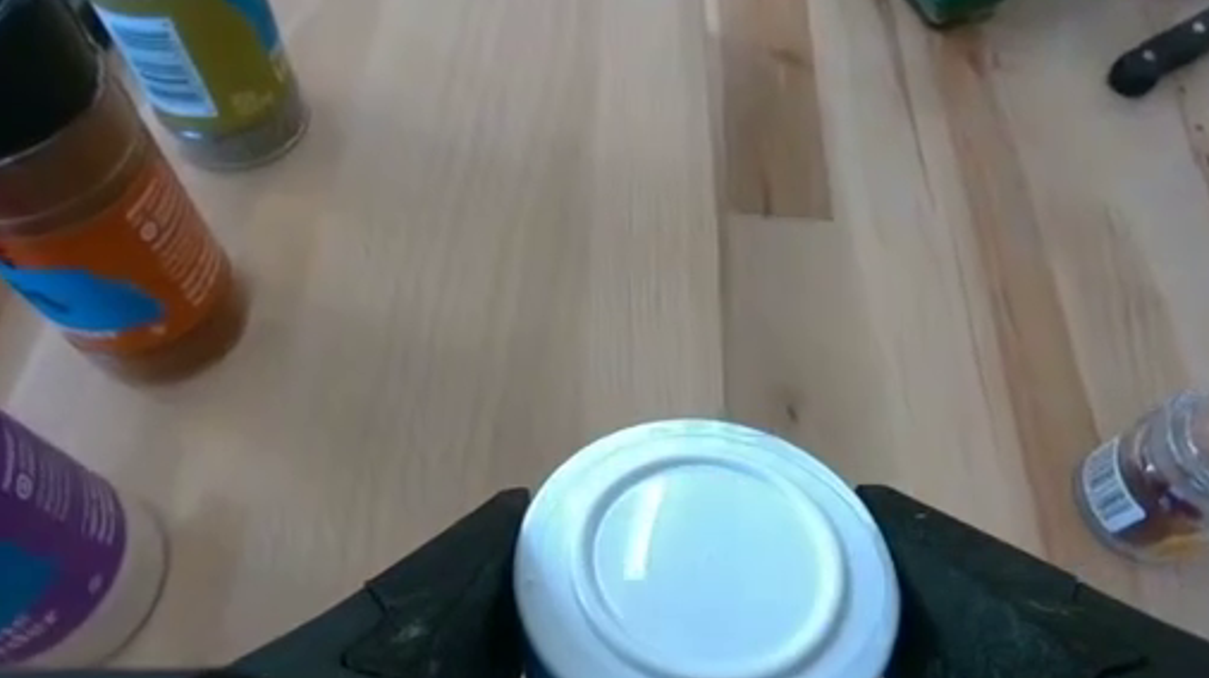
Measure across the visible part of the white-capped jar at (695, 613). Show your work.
Real size: about 4.2 cm
Edge pixels: (519, 613), (899, 613)
Size in pixels = 899 - 519 = 380 px
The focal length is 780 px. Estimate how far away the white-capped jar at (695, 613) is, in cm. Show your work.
Depth = focal length * real size / size in pixels = 780 * 4.2 / 380 = 8.6 cm
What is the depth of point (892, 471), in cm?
26.2
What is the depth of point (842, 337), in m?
0.29
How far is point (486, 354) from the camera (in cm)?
22.4
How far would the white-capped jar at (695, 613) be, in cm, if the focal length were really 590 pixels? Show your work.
Depth = focal length * real size / size in pixels = 590 * 4.2 / 380 = 6.5 cm
